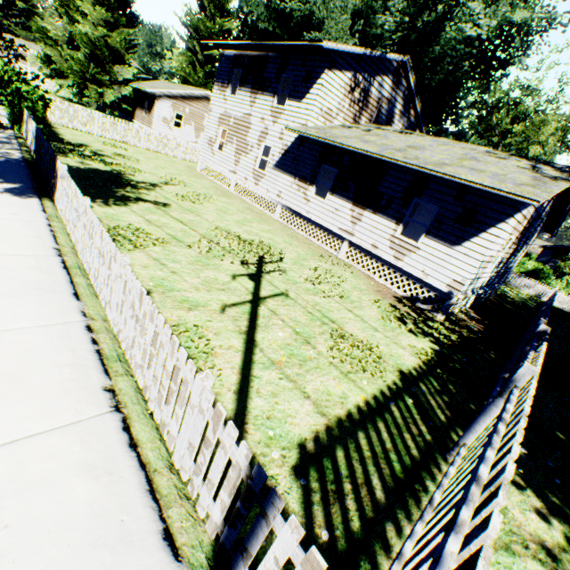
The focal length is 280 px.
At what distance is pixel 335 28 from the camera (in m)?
24.8

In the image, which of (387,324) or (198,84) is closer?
(387,324)

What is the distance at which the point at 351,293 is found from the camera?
9.85m

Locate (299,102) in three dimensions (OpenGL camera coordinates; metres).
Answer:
(0.76, 9.42, -14.74)

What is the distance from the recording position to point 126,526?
8.05ft

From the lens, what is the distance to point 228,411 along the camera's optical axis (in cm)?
395

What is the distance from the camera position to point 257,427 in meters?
3.88

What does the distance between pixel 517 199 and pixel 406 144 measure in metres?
6.14

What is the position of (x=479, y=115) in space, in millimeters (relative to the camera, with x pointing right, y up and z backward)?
(24965, 21766, -36562)

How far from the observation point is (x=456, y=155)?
1155 cm

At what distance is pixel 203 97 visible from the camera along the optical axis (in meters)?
31.9

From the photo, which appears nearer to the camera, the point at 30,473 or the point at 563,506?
the point at 30,473

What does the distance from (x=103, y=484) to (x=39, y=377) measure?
1592 mm

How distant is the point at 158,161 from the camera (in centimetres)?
2034

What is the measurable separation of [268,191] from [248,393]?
14251 mm

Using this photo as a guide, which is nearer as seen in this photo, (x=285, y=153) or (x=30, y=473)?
(x=30, y=473)

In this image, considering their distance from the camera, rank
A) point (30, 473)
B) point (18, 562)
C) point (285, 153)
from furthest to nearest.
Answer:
1. point (285, 153)
2. point (30, 473)
3. point (18, 562)

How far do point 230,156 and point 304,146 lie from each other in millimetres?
6649

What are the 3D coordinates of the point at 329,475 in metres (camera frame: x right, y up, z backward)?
(0.57, -2.42, -3.63)

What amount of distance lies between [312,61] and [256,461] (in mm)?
16981

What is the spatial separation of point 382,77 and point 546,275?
36.0 m

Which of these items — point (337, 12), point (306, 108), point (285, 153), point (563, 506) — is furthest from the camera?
point (337, 12)

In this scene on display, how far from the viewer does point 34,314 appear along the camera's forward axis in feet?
13.6
